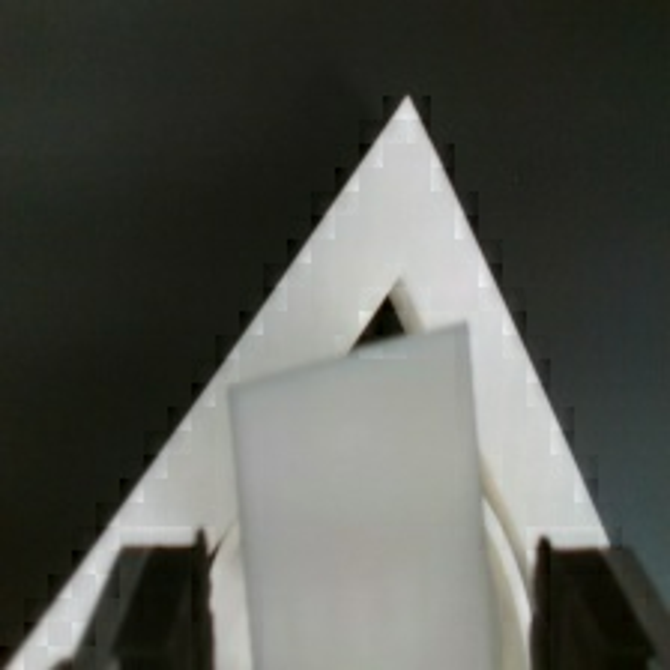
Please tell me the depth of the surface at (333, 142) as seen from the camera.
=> About 0.158 metres
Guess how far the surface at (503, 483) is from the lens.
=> About 0.136 metres
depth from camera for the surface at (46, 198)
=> About 0.149 metres
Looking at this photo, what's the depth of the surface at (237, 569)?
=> About 0.137 metres
